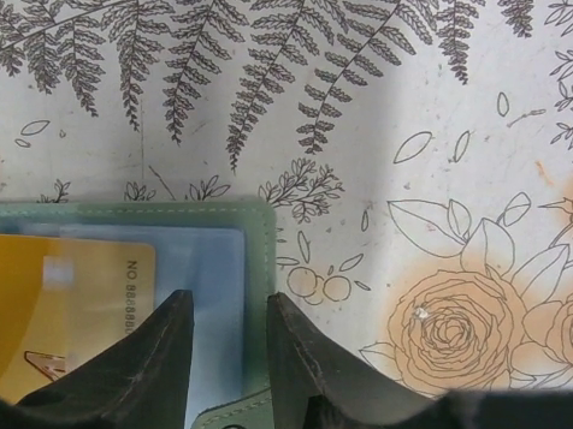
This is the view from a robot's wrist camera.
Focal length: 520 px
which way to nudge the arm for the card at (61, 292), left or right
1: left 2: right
1
